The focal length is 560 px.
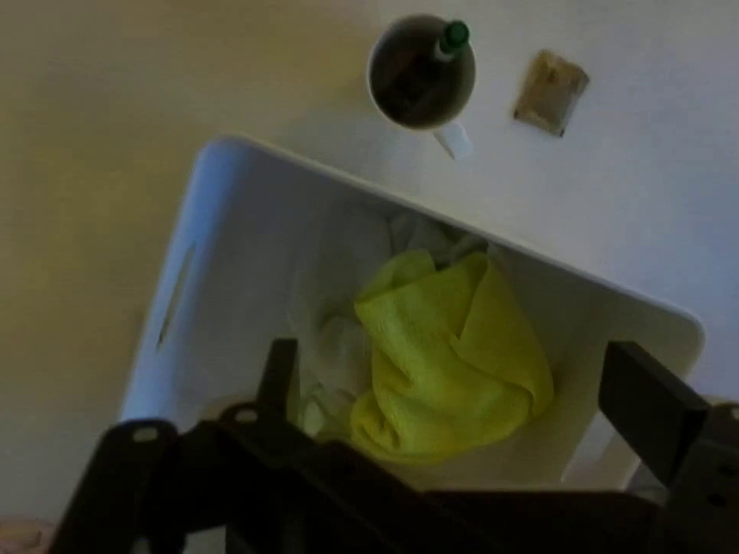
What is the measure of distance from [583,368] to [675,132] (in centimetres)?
23.2

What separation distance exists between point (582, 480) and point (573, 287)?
0.18m

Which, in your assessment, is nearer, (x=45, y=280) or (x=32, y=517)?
(x=45, y=280)

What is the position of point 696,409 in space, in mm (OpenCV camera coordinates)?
(71, 29, 127)

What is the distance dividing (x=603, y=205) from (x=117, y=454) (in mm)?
533

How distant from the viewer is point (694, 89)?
1.716 ft

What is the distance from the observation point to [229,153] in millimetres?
391

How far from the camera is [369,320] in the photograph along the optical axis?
1.674ft

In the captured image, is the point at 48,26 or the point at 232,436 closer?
the point at 232,436

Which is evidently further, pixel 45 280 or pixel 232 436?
pixel 45 280

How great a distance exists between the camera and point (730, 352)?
59.1 centimetres

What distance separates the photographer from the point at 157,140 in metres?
0.53

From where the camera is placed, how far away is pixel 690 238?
1.836ft

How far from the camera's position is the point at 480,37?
508 millimetres

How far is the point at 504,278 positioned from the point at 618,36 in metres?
0.23

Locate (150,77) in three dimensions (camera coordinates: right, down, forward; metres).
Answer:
(-0.202, -0.185, 0.515)

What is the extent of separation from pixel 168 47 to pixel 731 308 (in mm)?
598

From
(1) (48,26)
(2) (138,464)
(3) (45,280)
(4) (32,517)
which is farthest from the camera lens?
(4) (32,517)

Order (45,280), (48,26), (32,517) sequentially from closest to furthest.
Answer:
(48,26) → (45,280) → (32,517)

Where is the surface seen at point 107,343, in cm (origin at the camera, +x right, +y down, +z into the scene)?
(-27.6, 7.0, 58.4)

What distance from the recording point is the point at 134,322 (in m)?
0.58

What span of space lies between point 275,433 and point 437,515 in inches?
1.62

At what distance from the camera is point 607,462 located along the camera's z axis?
0.51 metres
